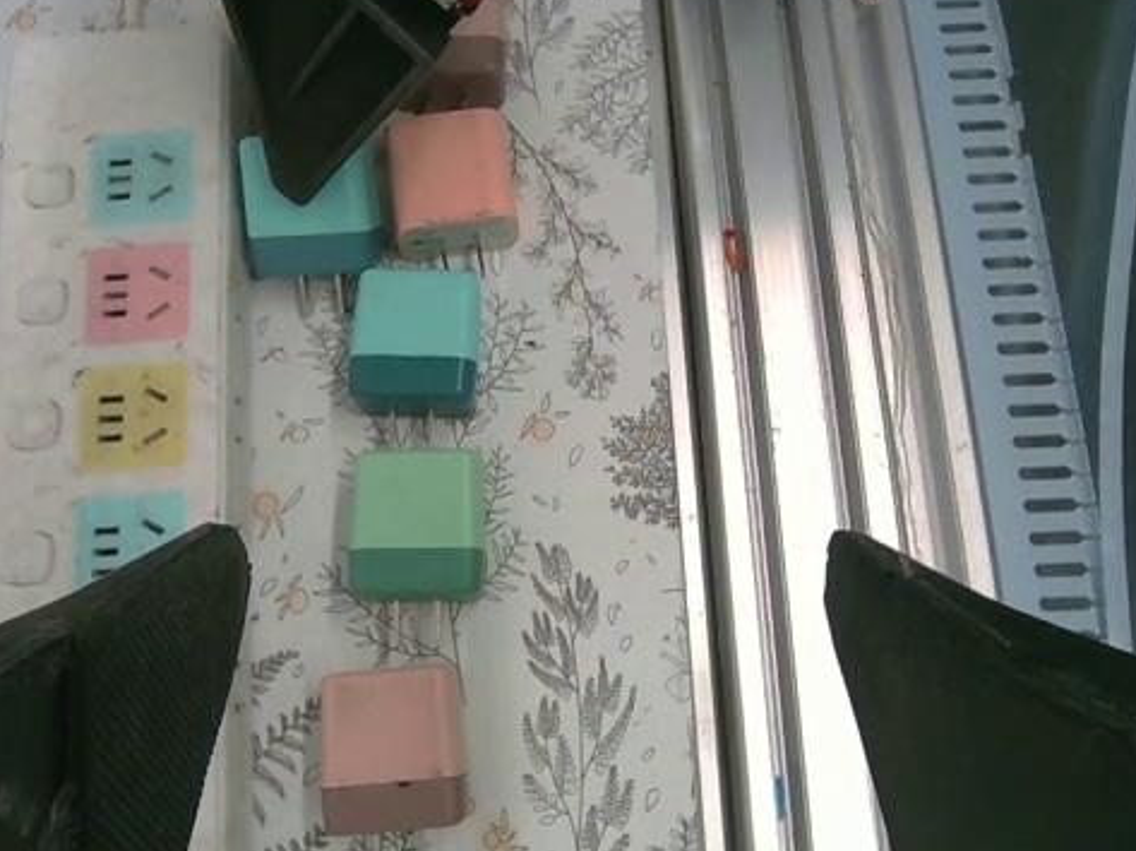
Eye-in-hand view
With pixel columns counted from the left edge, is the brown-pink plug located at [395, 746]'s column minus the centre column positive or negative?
negative
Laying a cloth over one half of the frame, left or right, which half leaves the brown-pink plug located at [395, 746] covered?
left
